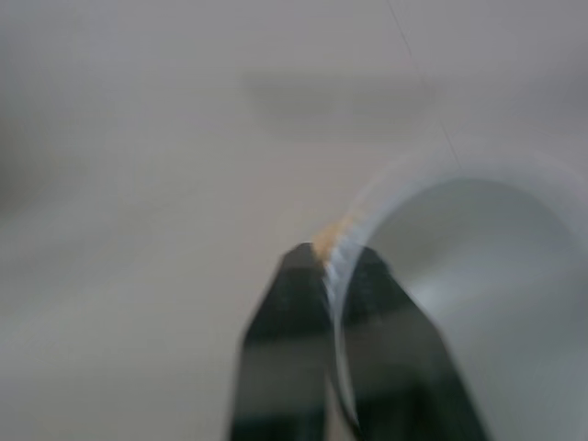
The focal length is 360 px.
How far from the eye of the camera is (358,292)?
6.8cm

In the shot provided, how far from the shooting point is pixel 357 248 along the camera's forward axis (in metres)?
0.077

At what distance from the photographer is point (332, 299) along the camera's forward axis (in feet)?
0.224
